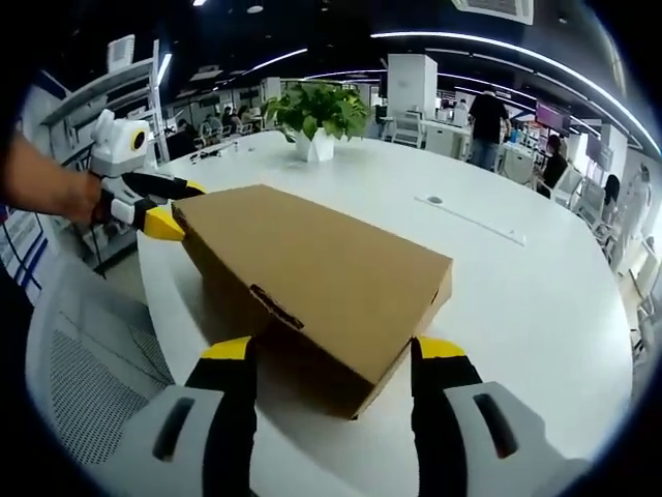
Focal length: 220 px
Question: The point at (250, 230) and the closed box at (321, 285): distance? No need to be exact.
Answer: Looks like 84 millimetres.

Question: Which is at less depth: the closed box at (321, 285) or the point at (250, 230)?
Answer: The closed box at (321, 285) is nearer.

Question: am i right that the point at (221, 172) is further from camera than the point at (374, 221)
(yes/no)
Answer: Yes.

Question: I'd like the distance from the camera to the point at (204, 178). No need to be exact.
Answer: That's 711 millimetres.

